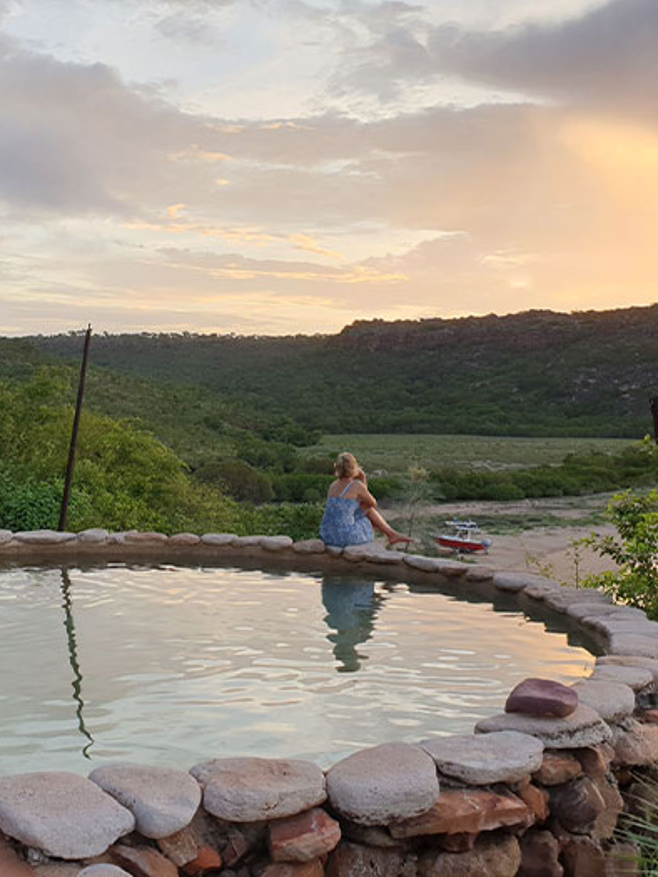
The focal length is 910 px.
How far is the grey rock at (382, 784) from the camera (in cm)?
302.1
